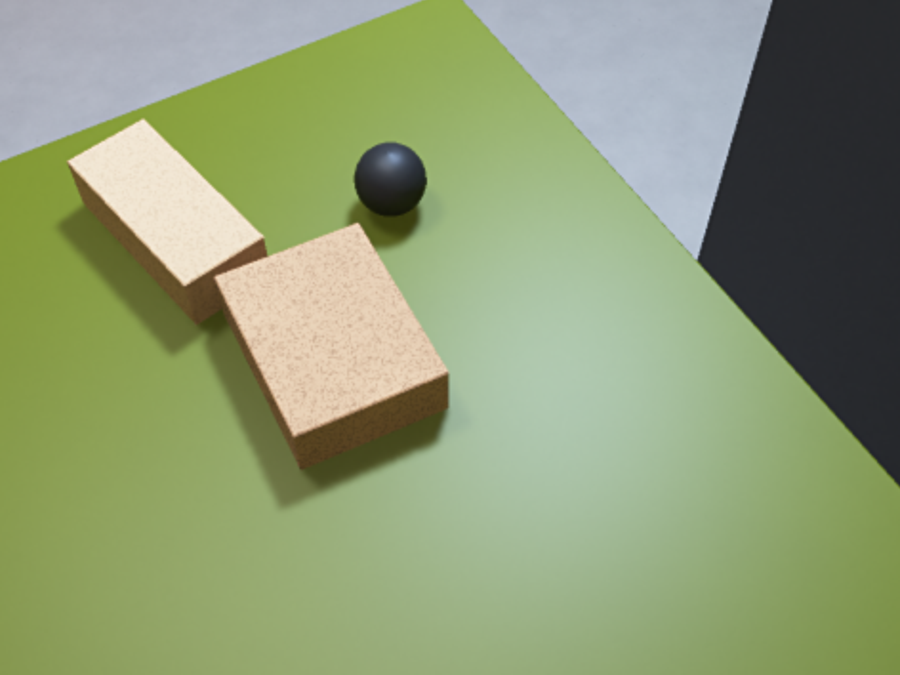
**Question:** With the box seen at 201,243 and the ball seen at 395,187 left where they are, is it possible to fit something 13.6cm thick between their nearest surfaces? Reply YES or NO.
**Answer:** NO

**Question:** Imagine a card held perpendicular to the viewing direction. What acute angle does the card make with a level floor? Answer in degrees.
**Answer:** 36°

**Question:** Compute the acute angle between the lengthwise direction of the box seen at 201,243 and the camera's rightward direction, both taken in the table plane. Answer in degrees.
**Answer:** 49°

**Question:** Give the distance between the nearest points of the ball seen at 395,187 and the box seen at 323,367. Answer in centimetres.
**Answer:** 2.4cm

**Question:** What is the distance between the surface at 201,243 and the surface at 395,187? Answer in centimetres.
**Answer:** 10.6cm

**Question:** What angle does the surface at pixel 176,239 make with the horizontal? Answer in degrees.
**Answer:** 0°

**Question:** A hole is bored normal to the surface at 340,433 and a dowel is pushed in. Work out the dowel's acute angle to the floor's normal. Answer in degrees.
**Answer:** 90°

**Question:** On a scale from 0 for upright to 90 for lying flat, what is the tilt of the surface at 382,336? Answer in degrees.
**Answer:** 90°

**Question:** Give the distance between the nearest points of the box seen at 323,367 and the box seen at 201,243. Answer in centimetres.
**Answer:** 0.4cm

